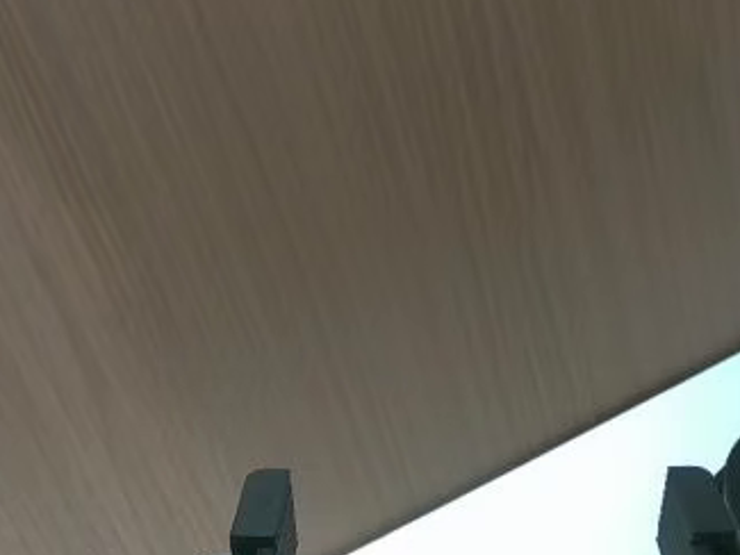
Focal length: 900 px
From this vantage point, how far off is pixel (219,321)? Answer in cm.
Approximately 36.9 centimeters.
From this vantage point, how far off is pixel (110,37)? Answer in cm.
Approximately 32.7 centimeters.
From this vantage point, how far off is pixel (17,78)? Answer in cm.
Approximately 32.1 centimeters.
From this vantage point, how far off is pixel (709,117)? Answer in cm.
Approximately 42.6 centimeters.
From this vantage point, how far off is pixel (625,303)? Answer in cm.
Approximately 43.8 centimeters.
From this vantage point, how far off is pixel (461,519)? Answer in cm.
Approximately 41.9 centimeters.
